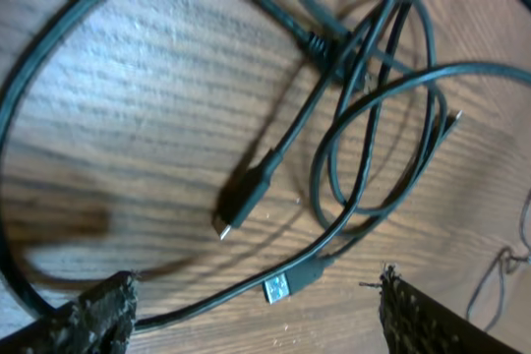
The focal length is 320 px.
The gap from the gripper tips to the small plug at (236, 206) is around 41 millimeters.
